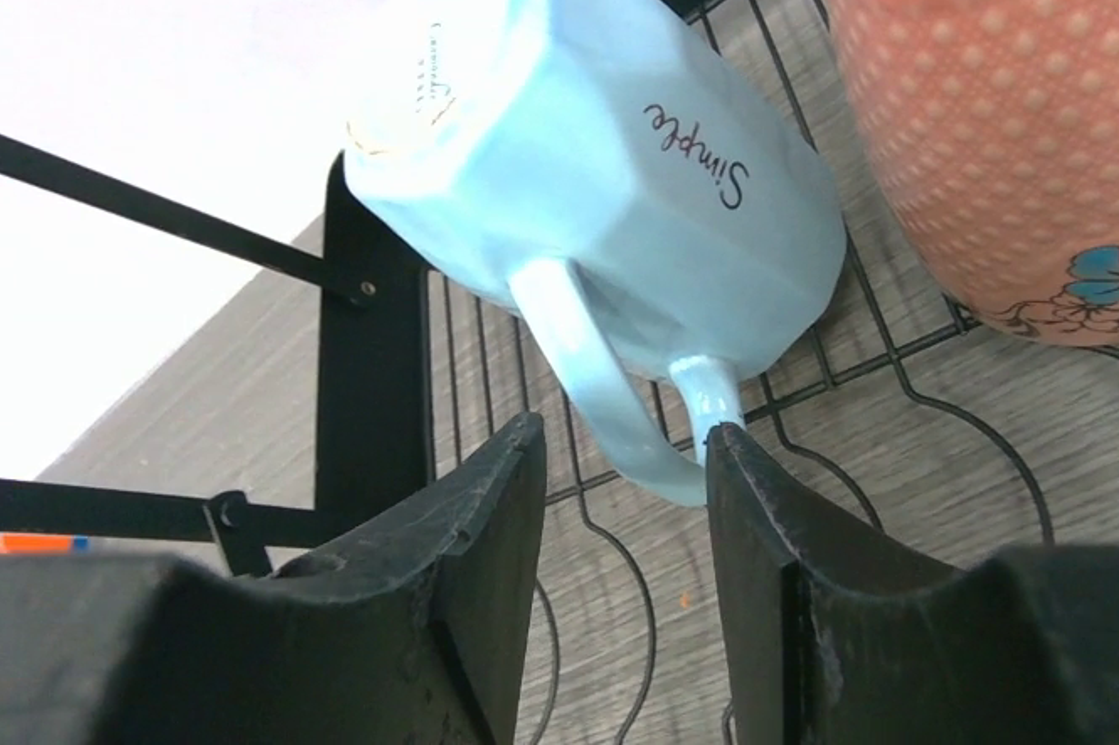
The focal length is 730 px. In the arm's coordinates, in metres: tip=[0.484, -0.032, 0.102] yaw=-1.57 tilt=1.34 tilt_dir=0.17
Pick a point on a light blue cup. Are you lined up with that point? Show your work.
Light blue cup: at (579, 163)
Going straight down, the gripper lands at: (622, 438)
Offset right in the image ≈ 0.018 m (measured parallel to the ground, though from here the point appears left of the landing spot)
Offset up in the image ≈ 0.038 m
Image right, in the arm's axes = (cos(yaw), sin(yaw)) = (cos(-1.57), sin(-1.57)) = (0.001, -1.000)
Image up, in the arm's axes = (-sin(yaw), cos(yaw)) = (1.000, 0.001)
Move = offset right · image right + offset up · image up = 0.018 · (0.001, -1.000) + 0.038 · (1.000, 0.001) = (0.038, -0.018) m
Target = tip + move = (0.484, -0.032) + (0.038, -0.018) = (0.522, -0.050) m
Distance to move = √(0.038² + (-0.018)²) = 0.042 m
Lined up (within 0.02 m)? 0.042 ≥ 0.02, so no
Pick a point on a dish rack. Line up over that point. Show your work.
Dish rack: at (959, 416)
Going straight down, the gripper lands at: (622, 438)
Offset right in the image ≈ 0.050 m
Offset up in the image ≈ 0.017 m
Image right, in the arm's axes = (cos(yaw), sin(yaw)) = (cos(-1.57), sin(-1.57)) = (0.001, -1.000)
Image up, in the arm's axes = (-sin(yaw), cos(yaw)) = (1.000, 0.001)
Move = offset right · image right + offset up · image up = 0.050 · (0.001, -1.000) + 0.017 · (1.000, 0.001) = (0.017, -0.050) m
Target = tip + move = (0.484, -0.032) + (0.017, -0.050) = (0.501, -0.082) m
Distance to move = √(0.017² + (-0.050)²) = 0.053 m
Lined up before moving (within 0.02 m)? 0.053 ≥ 0.02, so no
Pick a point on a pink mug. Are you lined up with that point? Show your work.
Pink mug: at (1104, 81)
Going straight down, the gripper lands at: (622, 438)
Offset right in the image ≈ 0.094 m
Offset up in the image ≈ 0.027 m
Image right, in the arm's axes = (cos(yaw), sin(yaw)) = (cos(-1.57), sin(-1.57)) = (0.001, -1.000)
Image up, in the arm's axes = (-sin(yaw), cos(yaw)) = (1.000, 0.001)
Move = offset right · image right + offset up · image up = 0.094 · (0.001, -1.000) + 0.027 · (1.000, 0.001) = (0.027, -0.094) m
Target = tip + move = (0.484, -0.032) + (0.027, -0.094) = (0.511, -0.126) m
Distance to move = √(0.027² + (-0.094)²) = 0.098 m
Lined up (within 0.02 m)? 0.098 ≥ 0.02, so no
